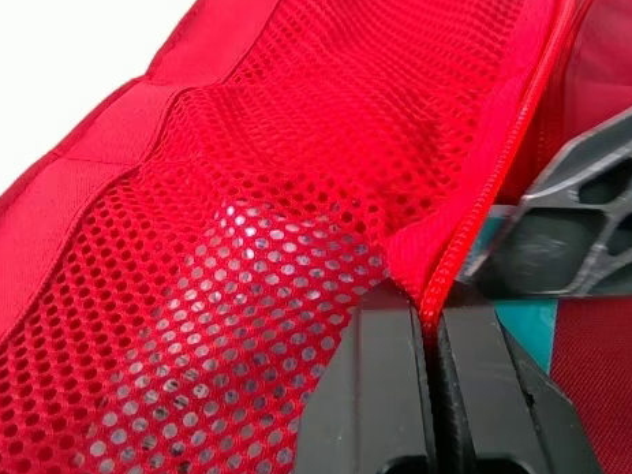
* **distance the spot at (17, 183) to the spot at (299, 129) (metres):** 0.085
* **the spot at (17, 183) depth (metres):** 0.161
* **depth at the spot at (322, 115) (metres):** 0.140
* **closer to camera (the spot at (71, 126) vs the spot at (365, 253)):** spot at (365, 253)
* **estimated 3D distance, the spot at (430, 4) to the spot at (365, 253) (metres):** 0.088
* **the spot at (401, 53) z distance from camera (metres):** 0.150
